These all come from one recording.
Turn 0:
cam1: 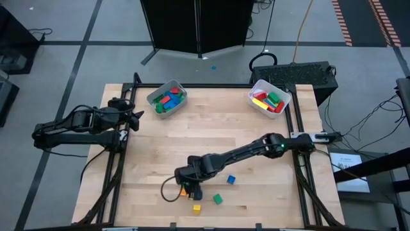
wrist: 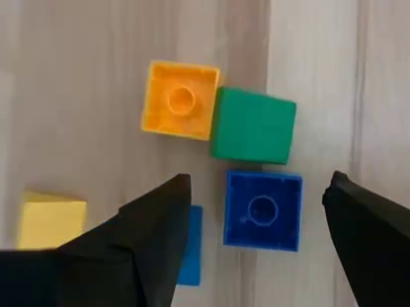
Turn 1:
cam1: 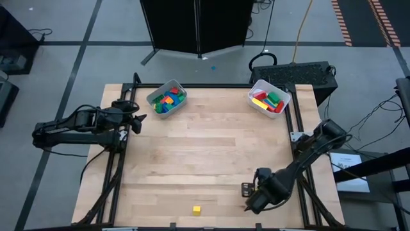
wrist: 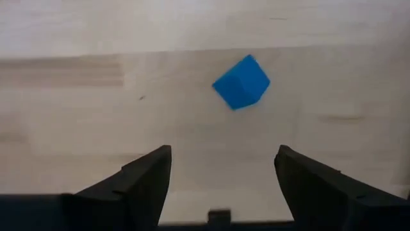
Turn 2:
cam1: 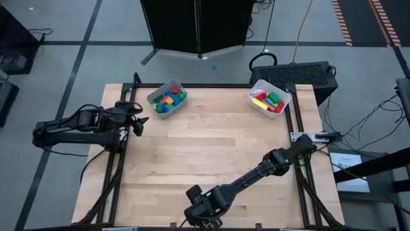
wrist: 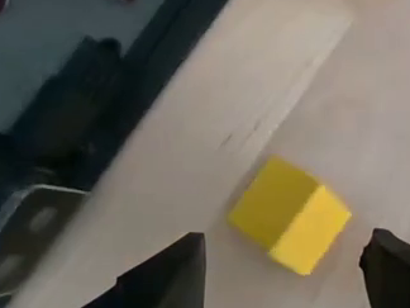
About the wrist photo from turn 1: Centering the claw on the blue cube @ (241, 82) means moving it 1.9 cm to the right and 2.2 cm up.
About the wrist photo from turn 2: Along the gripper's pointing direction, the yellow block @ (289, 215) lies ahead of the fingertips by 3.4 cm.
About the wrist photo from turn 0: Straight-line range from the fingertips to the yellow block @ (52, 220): 11.2 cm.
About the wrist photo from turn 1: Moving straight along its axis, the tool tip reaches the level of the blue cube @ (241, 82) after 7.4 cm.
